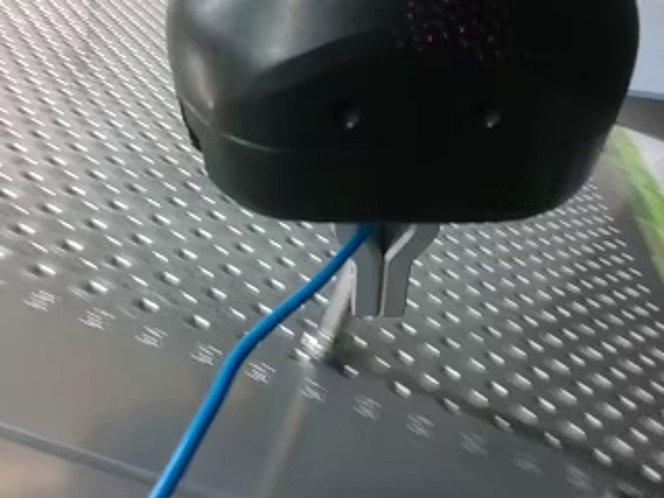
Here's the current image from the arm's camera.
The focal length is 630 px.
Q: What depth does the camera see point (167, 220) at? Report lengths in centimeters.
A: 28.5cm.
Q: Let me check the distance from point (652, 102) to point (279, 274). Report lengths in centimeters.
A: 70.5cm.
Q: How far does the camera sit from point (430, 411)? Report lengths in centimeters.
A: 22.7cm.
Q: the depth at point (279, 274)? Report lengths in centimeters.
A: 27.4cm.
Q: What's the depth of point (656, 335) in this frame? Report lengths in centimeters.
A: 32.9cm.
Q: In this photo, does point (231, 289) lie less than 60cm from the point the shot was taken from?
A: Yes.
